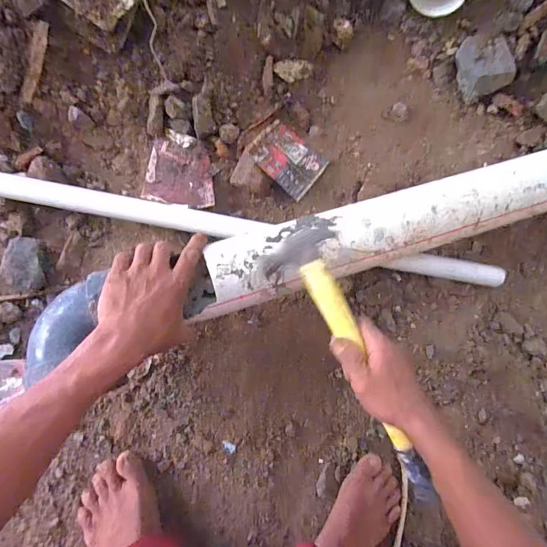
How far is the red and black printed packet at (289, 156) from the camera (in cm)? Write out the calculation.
Edges: (257, 135), (313, 184)
Physical size ≈ 11.6 cm
Size in pixels = √((313 − 257)² + (184 − 135)²) = 74 px
Focal length ≈ 350 px
Depth = focal length × physical size ÷ size in pixels = 350 × 11.6 ÷ 74 = 54.9 cm
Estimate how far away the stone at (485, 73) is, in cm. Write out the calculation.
Edges: (476, 34), (476, 101)
Physical size ≈ 11.4 cm
Size in pixels = 101 − 34 = 67 px
Depth = focal length × physical size ÷ size in pixels = 350 × 11.4 ÷ 67 = 59.6 cm
